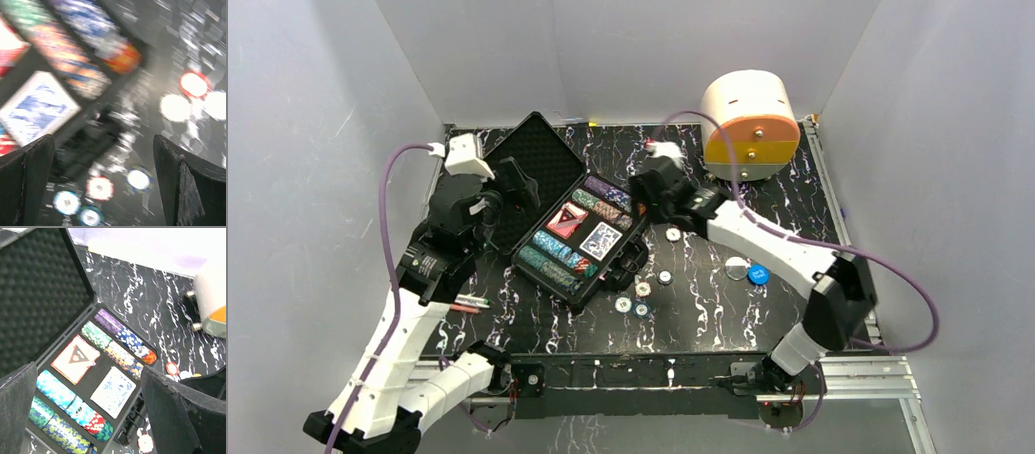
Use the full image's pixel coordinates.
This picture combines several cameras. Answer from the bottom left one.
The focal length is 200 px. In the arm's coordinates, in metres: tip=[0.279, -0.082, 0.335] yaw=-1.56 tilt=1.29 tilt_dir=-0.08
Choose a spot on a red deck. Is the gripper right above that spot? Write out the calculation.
Red deck: at (75, 359)
Going straight down, the gripper lands at: (44, 404)
Error right in the image ≈ 0.054 m
Error up in the image ≈ 0.092 m
Image right, in the arm's axes = (cos(yaw), sin(yaw)) = (cos(-1.56), sin(-1.56)) = (0.011, -1.000)
Image up, in the arm's axes = (-sin(yaw), cos(yaw)) = (1.000, 0.011)
Move = error right × image right + error up × image up = 0.054 × (0.011, -1.000) + 0.092 × (1.000, 0.011) = (0.093, -0.053) m
Goal = tip + move = (0.279, -0.082) + (0.093, -0.053) = (0.372, -0.135) m
Length of the move = √(0.093² + (-0.053)²) = 0.107 m
Lined up (within 0.02 m)? 0.107 ≥ 0.02, so no
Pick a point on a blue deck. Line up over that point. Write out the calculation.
Blue deck: at (113, 392)
Going straight down, the gripper lands at: (44, 404)
Error right in the image ≈ 0.139 m
Error up in the image ≈ 0.031 m
Image right, in the arm's axes = (cos(yaw), sin(yaw)) = (cos(-1.56), sin(-1.56)) = (0.011, -1.000)
Image up, in the arm's axes = (-sin(yaw), cos(yaw)) = (1.000, 0.011)
Move = error right × image right + error up × image up = 0.139 × (0.011, -1.000) + 0.031 × (1.000, 0.011) = (0.033, -0.139) m
Goal = tip + move = (0.279, -0.082) + (0.033, -0.139) = (0.312, -0.221) m
Length of the move = √(0.033² + (-0.139)²) = 0.143 m
Lined up before moving (within 0.02 m)? 0.143 ≥ 0.02, so no
